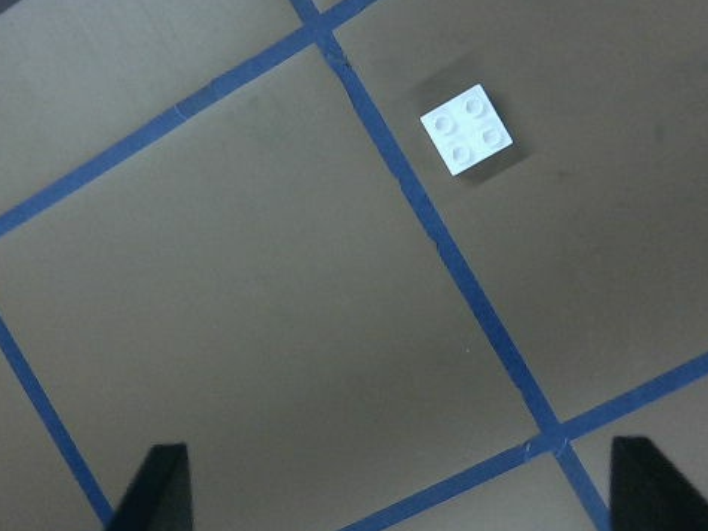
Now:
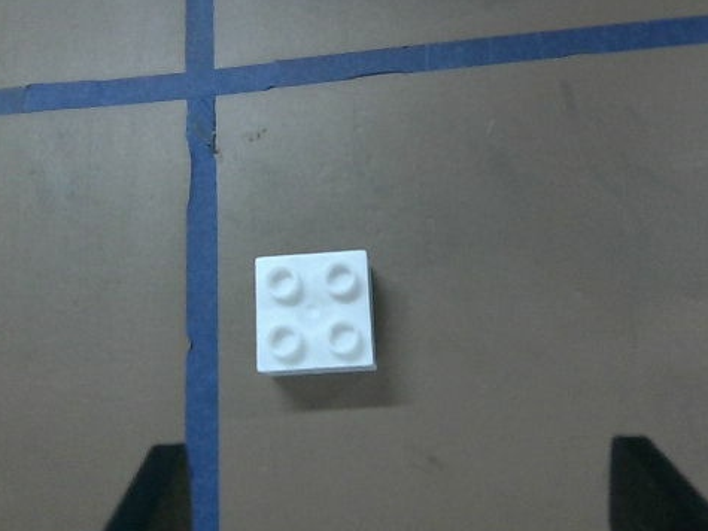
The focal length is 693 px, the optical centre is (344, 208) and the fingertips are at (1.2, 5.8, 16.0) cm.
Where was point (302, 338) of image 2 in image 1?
[469, 148]
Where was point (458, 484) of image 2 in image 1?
[580, 179]
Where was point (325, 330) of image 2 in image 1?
[479, 137]
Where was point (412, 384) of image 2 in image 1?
[533, 140]
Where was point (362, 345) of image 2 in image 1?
[503, 134]
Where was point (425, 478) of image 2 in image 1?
[561, 184]
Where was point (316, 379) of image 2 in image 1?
[483, 164]
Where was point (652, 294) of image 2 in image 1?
[648, 24]
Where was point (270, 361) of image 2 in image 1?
[458, 167]
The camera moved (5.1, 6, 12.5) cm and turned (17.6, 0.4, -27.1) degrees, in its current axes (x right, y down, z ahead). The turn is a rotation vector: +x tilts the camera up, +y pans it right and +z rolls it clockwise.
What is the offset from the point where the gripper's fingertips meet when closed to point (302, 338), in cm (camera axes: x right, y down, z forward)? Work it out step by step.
In image 1: (469, 148)
Lens distortion: small
Corrected for the turn = (469, 148) rotated by (-17.6, -0.4, 27.1) degrees = (431, 421)
Parallax in x = 431 - 302 = 129 px
Pixels from centre = 431 - 344 = 87 px
Depth = (focal length · move right - pixels from centre · move ahead) / parallax = (693 · 5.1 - 87 · 12.5) / 129 = (3534.3 - 1087.5) / 129 = 2446.8 / 129 = 19.0 cm
Right of the camera = (x - centre x) · depth / focal length = (302 - 344) · 19.0 / 693 = -1.2 cm
Down from the camera = (y - centre y) · depth / focal length = (338 - 208) · 19.0 / 693 = 3.6 cm
From the fingertips = (right, down, depth) - fingertips = (-1.2, 3.6, 19.0) - (1.2, 5.8, 16.0) = (-2.4, -2.2, 3.0) cm
Between the fingers? no
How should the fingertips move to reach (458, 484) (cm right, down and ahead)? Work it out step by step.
In image 1: (580, 179)
Lens distortion: small
Corrected for the turn = (580, 179) rotated by (-17.6, -0.4, 27.1) degrees = (524, 507)
Parallax in x = 524 - 458 = 66 px
Pixels from centre = 524 - 344 = 180 px
Depth = (focal length · move right - pixels from centre · move ahead) / parallax = (693 · 5.1 - 180 · 12.5) / 66 = (3534.3 - 2250) / 66 = 1284.3 / 66 = 19.5 cm
Right of the camera = (x - centre x) · depth / focal length = (458 - 344) · 19.5 / 693 = 3.2 cm
Down from the camera = (y - centre y) · depth / focal length = (484 - 208) · 19.5 / 693 = 7.8 cm
From the fingertips = (right, down, depth) - fingertips = (3.2, 7.8, 19.5) - (1.2, 5.8, 16.0) = (2.0, 2.0, 3.5) cm
Between the fingers? no
